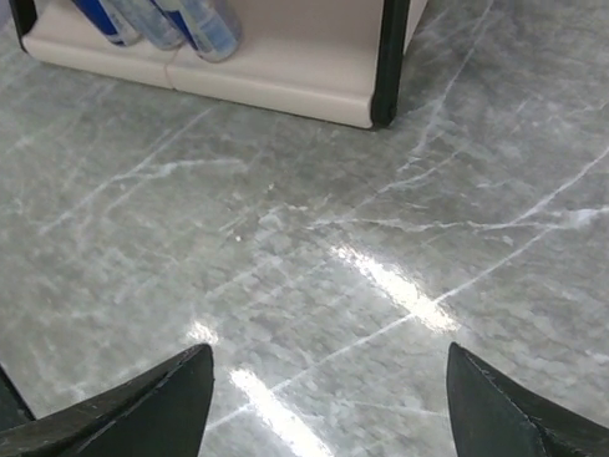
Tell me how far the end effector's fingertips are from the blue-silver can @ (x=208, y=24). 15.9 in in a straight line.
